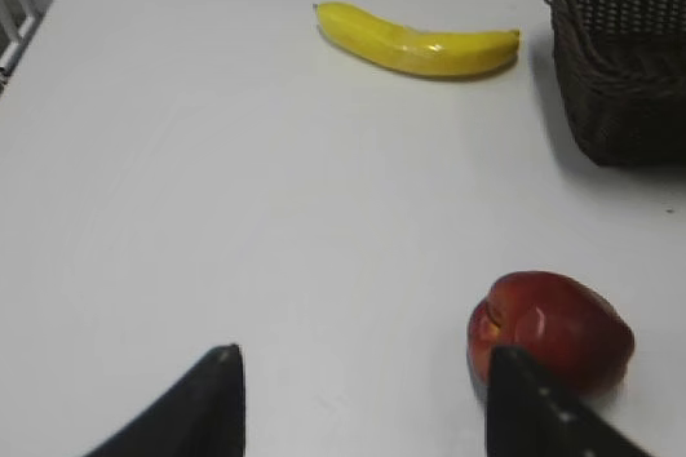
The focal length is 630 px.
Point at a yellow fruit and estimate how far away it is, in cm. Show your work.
Location: (421, 53)
Edges: (322, 29), (512, 59)
Apparent size = √((512 - 322)² + (59 - 29)²) = 192 px
Physical size ≈ 16.9 cm
Distance = focal length × physical size / apparent size = 630 × 16.9 / 192 = 55.5 cm
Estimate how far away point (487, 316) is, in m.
0.356
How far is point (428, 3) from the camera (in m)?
0.614
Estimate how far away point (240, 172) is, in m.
0.482
